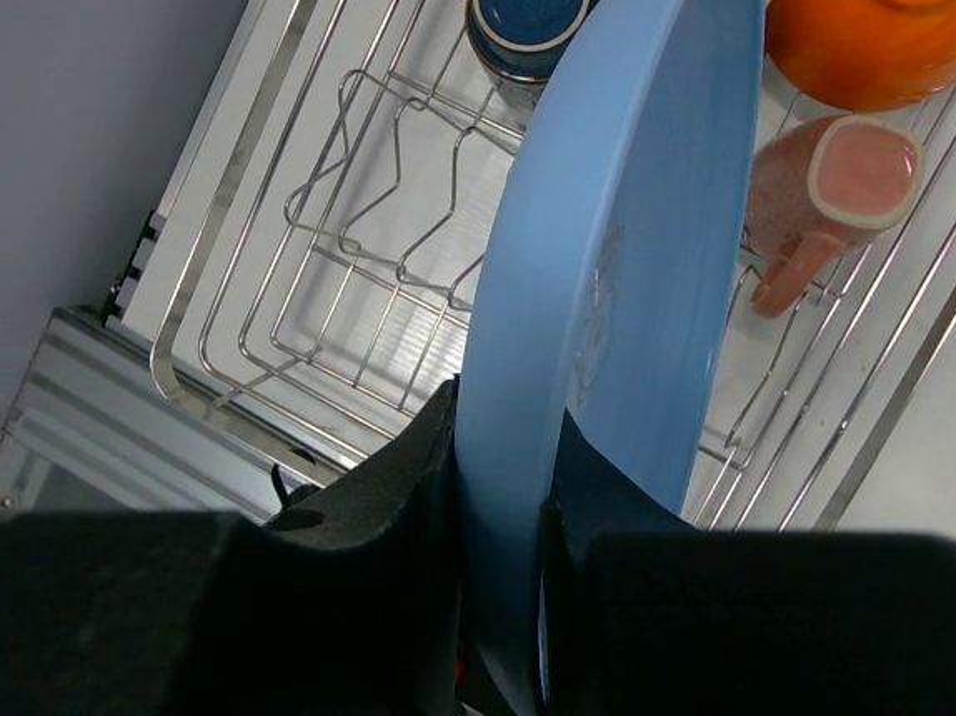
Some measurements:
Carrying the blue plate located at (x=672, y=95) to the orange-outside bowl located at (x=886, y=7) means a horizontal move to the right in the frame.
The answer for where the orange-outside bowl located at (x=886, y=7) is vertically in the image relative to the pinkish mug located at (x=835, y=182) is up.
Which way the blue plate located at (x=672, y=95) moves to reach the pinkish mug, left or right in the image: right.
